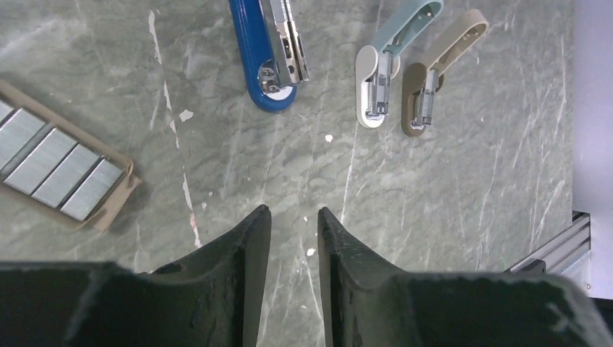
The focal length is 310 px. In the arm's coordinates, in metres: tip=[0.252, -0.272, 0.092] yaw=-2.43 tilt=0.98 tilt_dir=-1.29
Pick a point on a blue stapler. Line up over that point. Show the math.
Blue stapler: at (264, 24)
Spot straight below the gripper: (234, 196)
Gap right in the image ≈ 0.011 m
Gap up in the image ≈ 0.112 m
Image right, in the arm's axes = (cos(yaw), sin(yaw)) = (cos(-2.43), sin(-2.43)) = (-0.757, -0.653)
Image up, in the arm's axes = (-sin(yaw), cos(yaw)) = (0.653, -0.757)
Move = gap right · image right + gap up · image up = 0.011 · (-0.757, -0.653) + 0.112 · (0.653, -0.757) = (0.065, -0.092) m
Goal = tip + move = (0.252, -0.272) + (0.065, -0.092) = (0.317, -0.364) m
Length of the move = √(0.065² + (-0.092)²) = 0.113 m
Lined up to begin with (within 0.02 m)? 0.113 ≥ 0.02, so no
